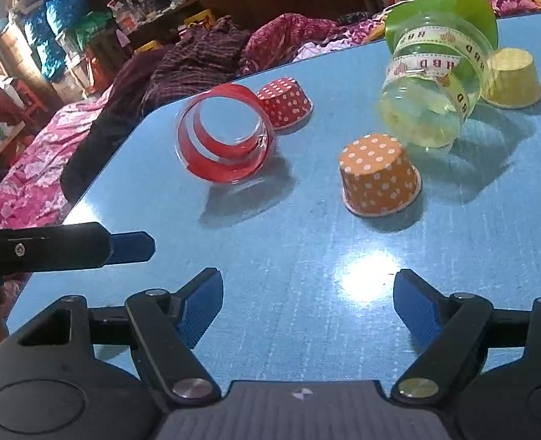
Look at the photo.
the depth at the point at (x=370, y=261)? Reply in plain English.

19.5 centimetres from the camera.

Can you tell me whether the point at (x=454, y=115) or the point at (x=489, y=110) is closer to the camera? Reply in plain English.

Going with the point at (x=454, y=115).

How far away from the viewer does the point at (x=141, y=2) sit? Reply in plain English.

That's 271.8 centimetres.

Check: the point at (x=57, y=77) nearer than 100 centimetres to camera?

Nope.

